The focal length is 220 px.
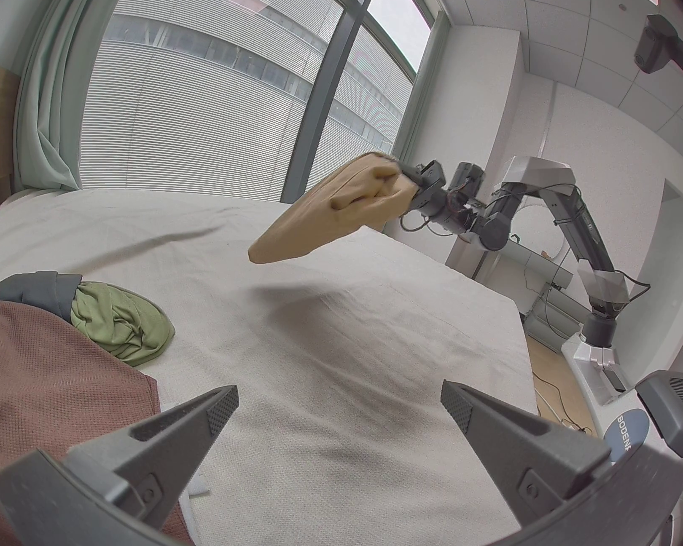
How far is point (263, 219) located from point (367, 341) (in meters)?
0.664

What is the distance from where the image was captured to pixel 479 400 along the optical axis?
0.223 feet

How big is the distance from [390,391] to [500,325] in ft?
1.873

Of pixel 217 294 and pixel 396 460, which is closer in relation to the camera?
pixel 396 460

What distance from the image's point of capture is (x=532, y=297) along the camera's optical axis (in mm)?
2029

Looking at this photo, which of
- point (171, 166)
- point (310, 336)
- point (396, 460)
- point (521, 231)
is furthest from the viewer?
point (521, 231)

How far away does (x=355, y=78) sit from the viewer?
52.05 inches

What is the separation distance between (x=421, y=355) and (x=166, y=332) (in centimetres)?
38.6

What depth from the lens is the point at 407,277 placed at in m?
0.719

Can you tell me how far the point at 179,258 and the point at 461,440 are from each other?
0.550 metres

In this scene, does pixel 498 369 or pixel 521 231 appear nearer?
pixel 498 369

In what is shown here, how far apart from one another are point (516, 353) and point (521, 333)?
0.230 m

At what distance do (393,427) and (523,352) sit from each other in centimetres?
53.3

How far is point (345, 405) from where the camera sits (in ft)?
0.745

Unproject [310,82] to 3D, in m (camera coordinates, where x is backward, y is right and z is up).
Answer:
(-1.180, -0.203, 1.293)

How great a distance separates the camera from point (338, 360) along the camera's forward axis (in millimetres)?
291

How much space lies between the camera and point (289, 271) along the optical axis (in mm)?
475

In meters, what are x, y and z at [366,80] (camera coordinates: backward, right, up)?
(-1.388, 0.208, 1.531)

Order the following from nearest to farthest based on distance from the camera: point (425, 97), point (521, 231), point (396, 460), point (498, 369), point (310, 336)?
point (396, 460), point (310, 336), point (498, 369), point (425, 97), point (521, 231)

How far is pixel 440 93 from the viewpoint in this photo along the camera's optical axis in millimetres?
1682

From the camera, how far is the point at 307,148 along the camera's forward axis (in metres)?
1.352

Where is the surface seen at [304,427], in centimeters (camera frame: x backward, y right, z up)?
(-18.6, -3.6, -15.4)

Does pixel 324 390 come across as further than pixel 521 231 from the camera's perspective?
No
